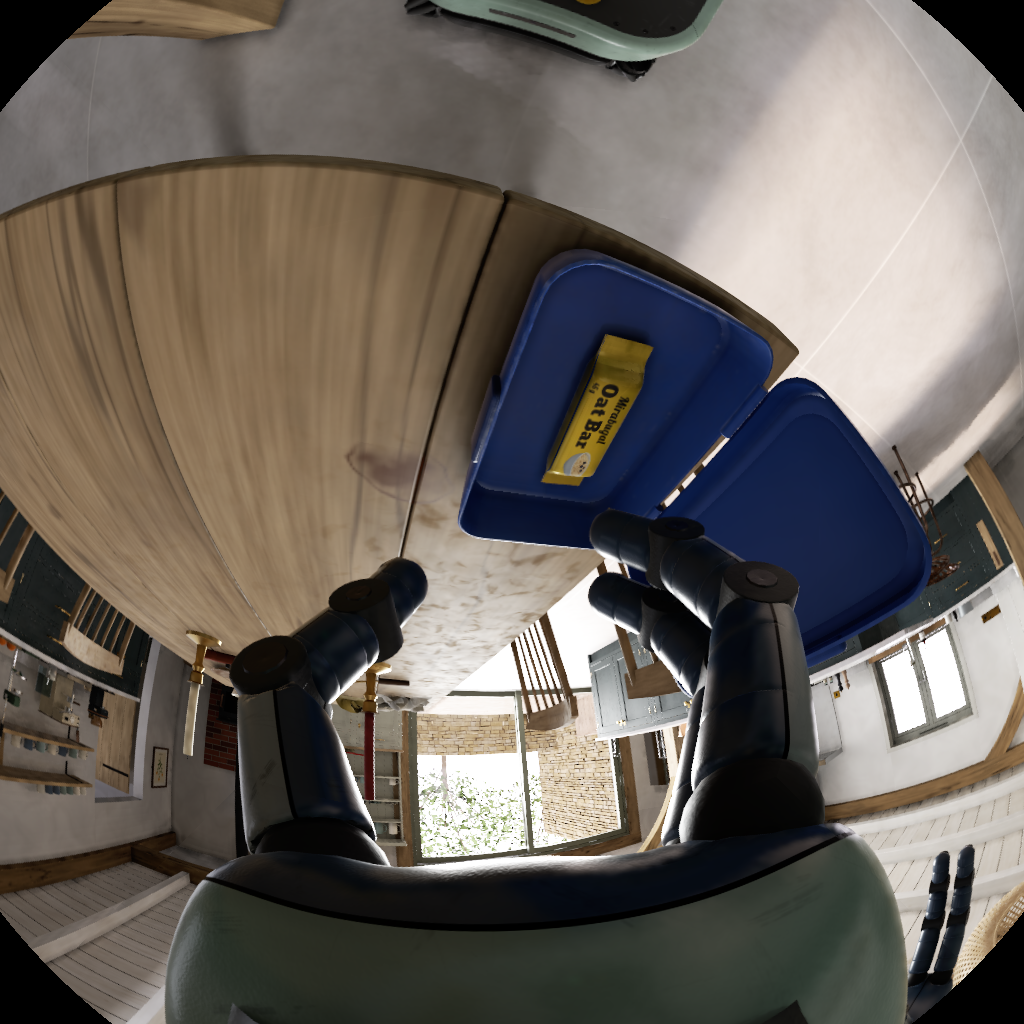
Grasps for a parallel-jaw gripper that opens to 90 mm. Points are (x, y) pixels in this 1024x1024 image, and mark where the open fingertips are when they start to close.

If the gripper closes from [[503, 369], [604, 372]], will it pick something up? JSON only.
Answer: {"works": false, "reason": "finger_hits_object"}

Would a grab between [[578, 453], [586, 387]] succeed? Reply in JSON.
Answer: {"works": false, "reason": "too_narrow"}

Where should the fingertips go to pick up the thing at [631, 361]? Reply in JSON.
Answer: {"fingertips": [[537, 405], [634, 415]]}

